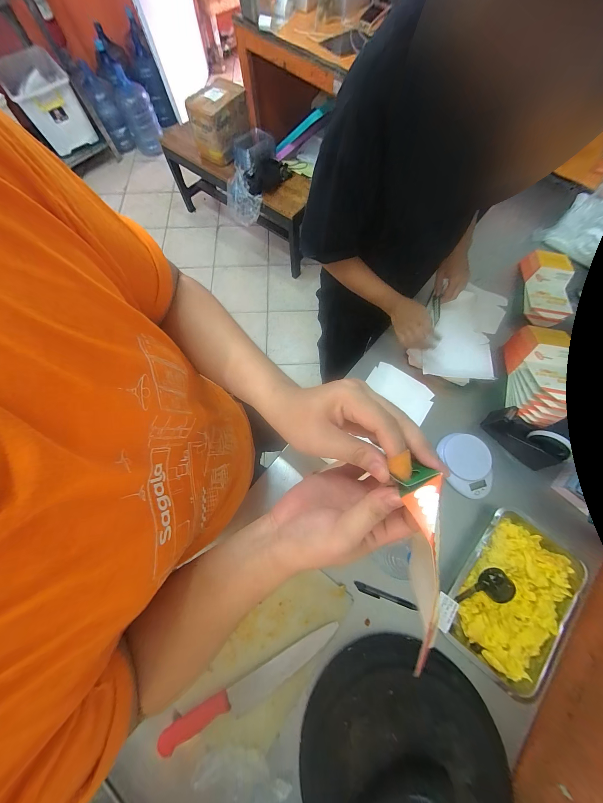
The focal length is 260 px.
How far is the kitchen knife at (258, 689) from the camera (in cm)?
48.8
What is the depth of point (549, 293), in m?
0.708
